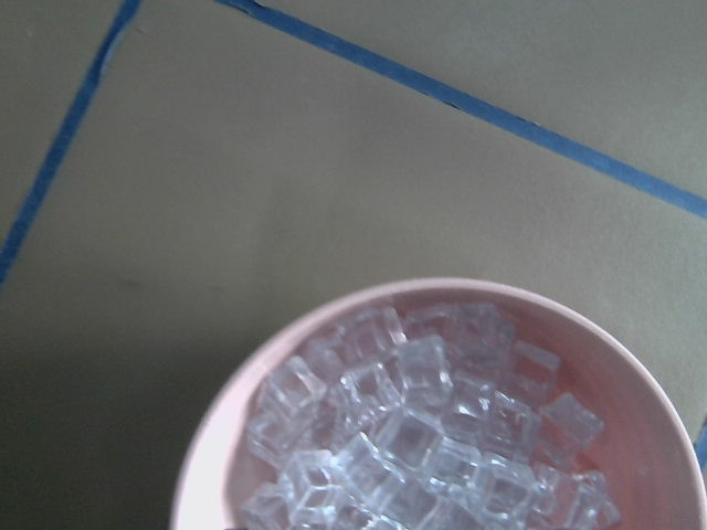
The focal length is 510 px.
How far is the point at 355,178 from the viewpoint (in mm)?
292

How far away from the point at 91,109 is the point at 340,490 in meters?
0.246

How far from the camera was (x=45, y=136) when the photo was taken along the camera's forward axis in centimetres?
29.1

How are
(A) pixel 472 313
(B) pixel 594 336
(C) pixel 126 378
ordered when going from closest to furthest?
(B) pixel 594 336, (A) pixel 472 313, (C) pixel 126 378

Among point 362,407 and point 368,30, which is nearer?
point 362,407

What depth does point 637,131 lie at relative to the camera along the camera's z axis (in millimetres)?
293

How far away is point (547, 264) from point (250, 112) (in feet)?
0.625

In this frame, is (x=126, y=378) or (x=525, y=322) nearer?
(x=525, y=322)

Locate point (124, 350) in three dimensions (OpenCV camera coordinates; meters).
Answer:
(-0.131, 0.050, 0.289)

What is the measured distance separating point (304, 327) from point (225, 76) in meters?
0.174

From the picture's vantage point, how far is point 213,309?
0.290 metres

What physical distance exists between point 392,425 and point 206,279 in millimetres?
136

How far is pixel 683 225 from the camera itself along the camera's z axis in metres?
0.292

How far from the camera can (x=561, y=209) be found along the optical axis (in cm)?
29.2

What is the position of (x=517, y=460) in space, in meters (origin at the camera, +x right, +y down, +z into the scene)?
(0.073, 0.089, 0.230)

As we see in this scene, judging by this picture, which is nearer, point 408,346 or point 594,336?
point 594,336

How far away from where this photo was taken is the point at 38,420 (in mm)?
288

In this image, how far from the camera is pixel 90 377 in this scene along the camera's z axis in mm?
289

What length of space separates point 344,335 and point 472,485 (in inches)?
3.38

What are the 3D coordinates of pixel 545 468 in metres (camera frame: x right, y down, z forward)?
(0.085, 0.092, 0.229)

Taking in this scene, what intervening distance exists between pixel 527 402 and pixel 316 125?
0.605 ft

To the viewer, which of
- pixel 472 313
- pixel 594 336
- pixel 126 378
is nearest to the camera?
pixel 594 336

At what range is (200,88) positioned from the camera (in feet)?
0.959
